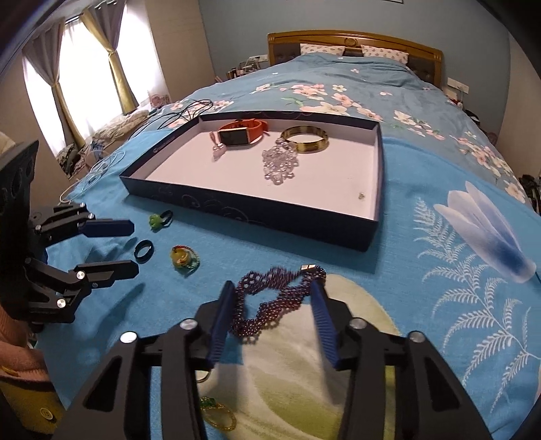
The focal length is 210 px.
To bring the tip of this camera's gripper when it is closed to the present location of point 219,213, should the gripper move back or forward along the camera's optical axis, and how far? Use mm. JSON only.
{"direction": "forward", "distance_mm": 46}

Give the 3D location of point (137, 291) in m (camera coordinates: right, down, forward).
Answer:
(-0.110, 0.046, 0.140)

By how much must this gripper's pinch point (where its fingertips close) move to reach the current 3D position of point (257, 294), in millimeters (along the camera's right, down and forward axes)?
(-10, 2, 0)

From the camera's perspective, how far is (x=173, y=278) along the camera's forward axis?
145 mm

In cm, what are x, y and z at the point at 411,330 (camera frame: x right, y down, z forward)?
(8.6, 5.9, 9.6)

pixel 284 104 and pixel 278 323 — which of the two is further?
pixel 284 104

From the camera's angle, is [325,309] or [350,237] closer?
[325,309]

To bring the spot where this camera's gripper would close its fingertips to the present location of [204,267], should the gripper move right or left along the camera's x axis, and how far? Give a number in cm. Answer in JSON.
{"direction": "left", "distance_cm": 5.1}

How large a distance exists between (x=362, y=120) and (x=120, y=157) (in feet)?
1.545

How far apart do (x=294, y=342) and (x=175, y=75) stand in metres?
2.751

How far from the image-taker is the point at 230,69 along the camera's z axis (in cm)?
204.2

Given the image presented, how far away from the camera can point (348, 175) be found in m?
0.193

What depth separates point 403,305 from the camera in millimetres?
108

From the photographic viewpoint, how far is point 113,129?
1.429 m

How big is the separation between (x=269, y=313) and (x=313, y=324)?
28 mm

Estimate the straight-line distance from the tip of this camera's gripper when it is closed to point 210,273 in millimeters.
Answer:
48

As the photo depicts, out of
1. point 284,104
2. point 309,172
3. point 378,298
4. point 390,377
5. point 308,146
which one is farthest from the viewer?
point 284,104

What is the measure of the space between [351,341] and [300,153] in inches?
8.14

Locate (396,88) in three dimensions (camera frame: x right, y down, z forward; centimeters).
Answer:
(70.6, -82.5, 79.5)

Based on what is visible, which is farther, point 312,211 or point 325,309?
point 312,211

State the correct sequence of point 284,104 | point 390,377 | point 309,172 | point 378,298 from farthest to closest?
point 284,104, point 309,172, point 378,298, point 390,377

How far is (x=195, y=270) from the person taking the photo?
0.483 ft

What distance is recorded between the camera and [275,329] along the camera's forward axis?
11.3 cm

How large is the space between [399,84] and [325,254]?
1596mm

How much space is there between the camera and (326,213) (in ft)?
0.408

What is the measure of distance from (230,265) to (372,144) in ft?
0.743

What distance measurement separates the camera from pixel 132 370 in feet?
0.156
